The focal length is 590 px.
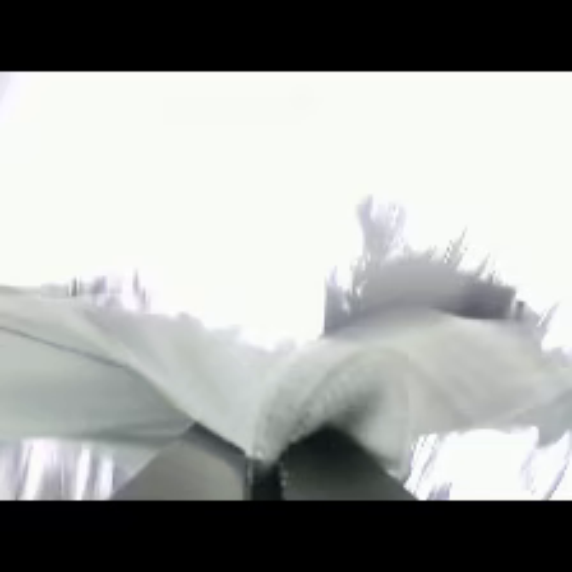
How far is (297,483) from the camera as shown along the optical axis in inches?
4.69

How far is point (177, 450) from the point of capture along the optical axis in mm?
114

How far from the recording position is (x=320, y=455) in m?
0.12

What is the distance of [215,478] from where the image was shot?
107 mm

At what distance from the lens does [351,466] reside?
0.11 m
